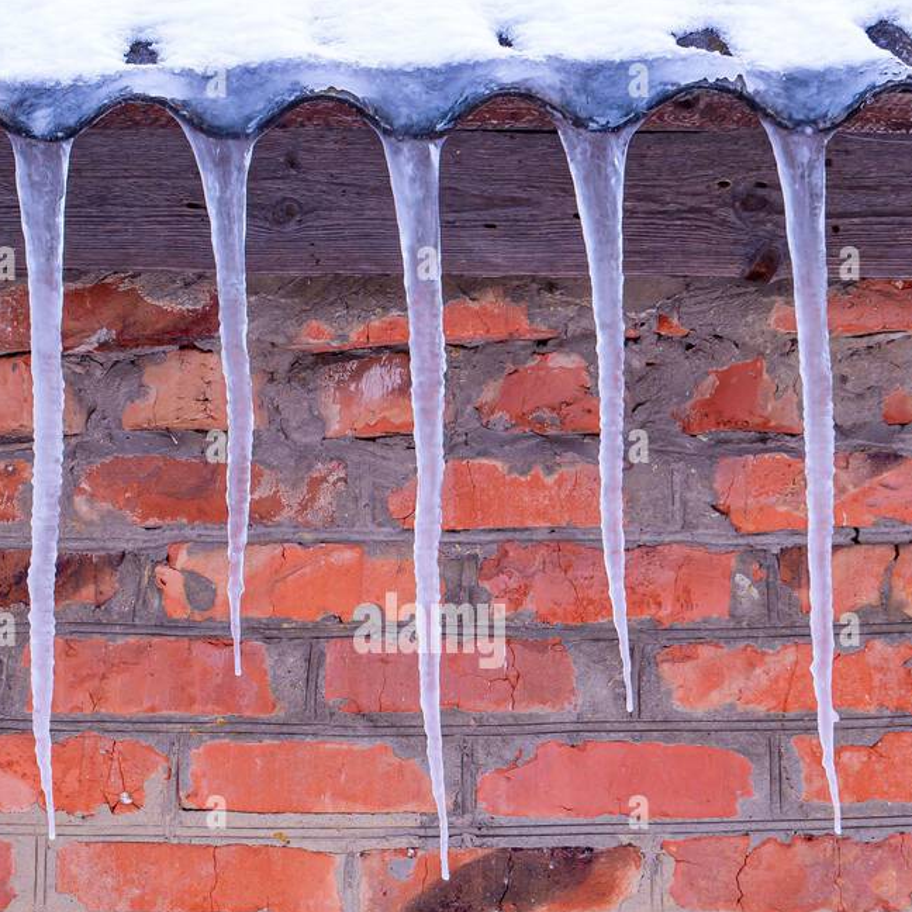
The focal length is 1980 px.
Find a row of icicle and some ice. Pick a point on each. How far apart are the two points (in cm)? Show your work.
Row of icicle: at (431, 365), depth ≈ 150.1 cm
Ice: at (424, 429), depth ≈ 150.7 cm
Gap across the image ≈ 4.9 cm
Depth gap = 150.7 - 150.1 = 0.6 cm
Distance = √(gap across the image² + depth gap²) = √(4.9² + 0.6²) = 4.9 cm
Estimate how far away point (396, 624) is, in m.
1.74
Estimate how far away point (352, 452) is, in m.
1.76
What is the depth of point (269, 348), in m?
1.75
